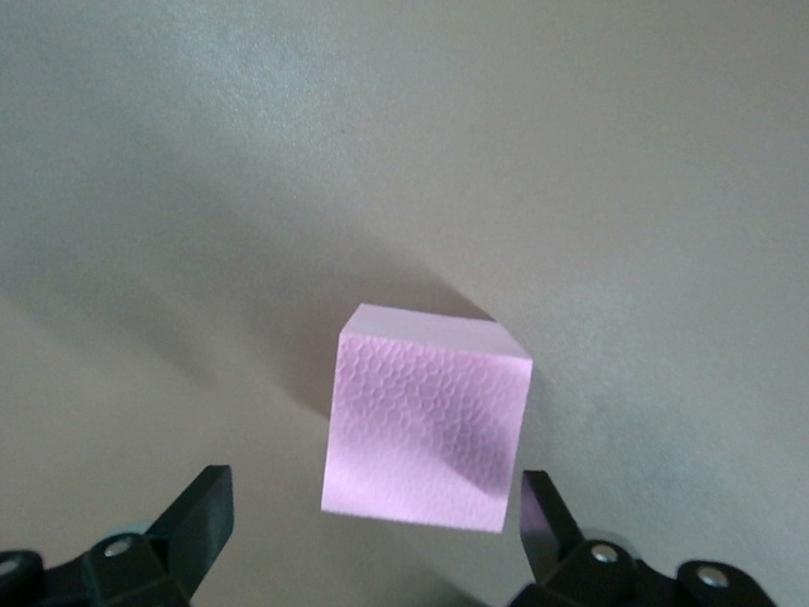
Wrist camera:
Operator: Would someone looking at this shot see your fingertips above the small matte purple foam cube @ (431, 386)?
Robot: No.
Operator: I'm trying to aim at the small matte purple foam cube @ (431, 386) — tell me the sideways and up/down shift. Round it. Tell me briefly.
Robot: Roughly 2 cm to the right and 4 cm up.
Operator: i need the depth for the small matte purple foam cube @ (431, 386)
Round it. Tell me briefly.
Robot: Roughly 15 cm.
